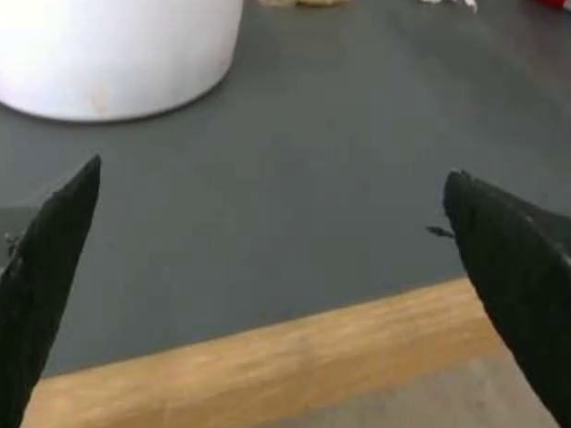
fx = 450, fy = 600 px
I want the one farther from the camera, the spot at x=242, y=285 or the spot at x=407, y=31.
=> the spot at x=407, y=31
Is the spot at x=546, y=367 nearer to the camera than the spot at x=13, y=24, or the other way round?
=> the spot at x=546, y=367
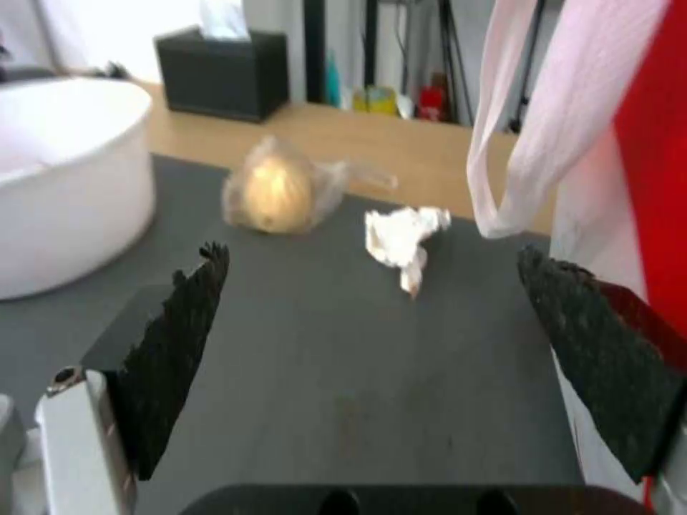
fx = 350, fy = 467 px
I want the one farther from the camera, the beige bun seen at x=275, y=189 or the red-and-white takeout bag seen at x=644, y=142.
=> the beige bun
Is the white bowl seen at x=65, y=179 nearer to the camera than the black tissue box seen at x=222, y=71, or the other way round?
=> the white bowl
